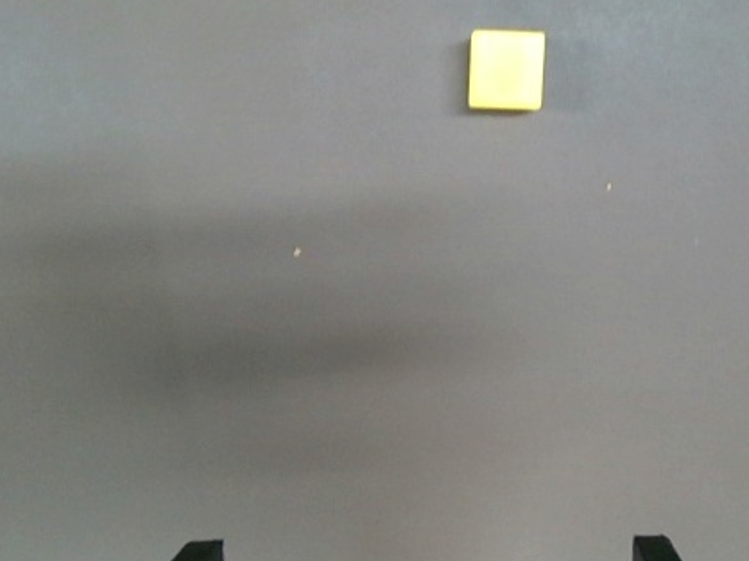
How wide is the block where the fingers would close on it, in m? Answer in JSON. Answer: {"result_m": 0.052}
